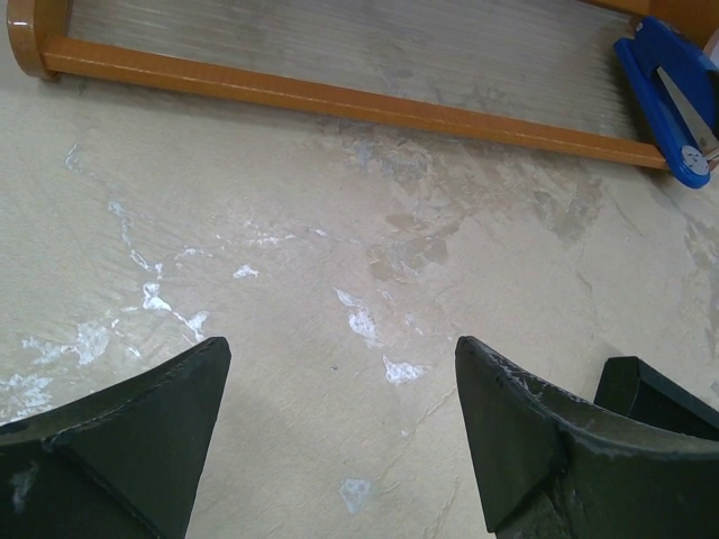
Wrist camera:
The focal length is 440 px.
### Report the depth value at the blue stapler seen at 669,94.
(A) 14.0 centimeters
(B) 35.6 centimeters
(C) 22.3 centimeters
B

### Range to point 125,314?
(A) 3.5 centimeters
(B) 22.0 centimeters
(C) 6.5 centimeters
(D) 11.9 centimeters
B

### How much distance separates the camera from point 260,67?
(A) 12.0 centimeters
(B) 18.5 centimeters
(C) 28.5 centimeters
C

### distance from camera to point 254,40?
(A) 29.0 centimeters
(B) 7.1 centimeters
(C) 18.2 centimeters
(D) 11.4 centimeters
A

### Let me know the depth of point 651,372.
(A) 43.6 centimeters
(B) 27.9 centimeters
B

